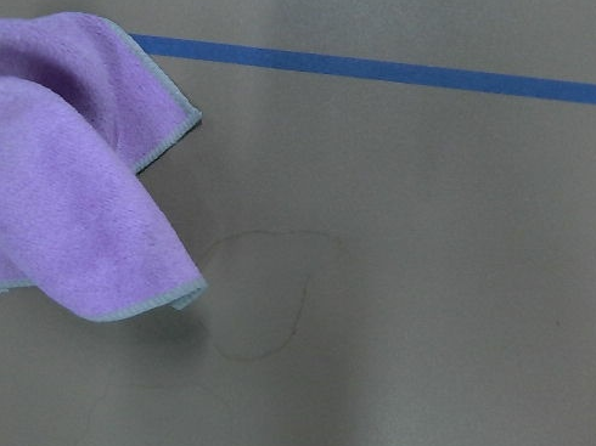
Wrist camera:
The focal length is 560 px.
- How much distance separates the camera from the point at column 366, row 99, in metres? Reply in plain English.
- The depth is 0.297 m.
- For the log: distance between the point at column 456, row 0 and the point at column 237, row 158, in metres? Reply in plain English.
- Close to 0.141 m.
- Distance of the point at column 114, row 92 from the lens, in metres? Reply in plain English.
- Roughly 0.301 m from the viewpoint.
- Let me know whether the point at column 237, row 158 is farther from the camera than 0.7 m. Write 1 for yes and 0 for no.
- 0
- If you measured straight from the point at column 366, row 99 to the point at column 114, row 92 with a ruler, what would you get, in metres? Reply in plain English.
- About 0.136 m.
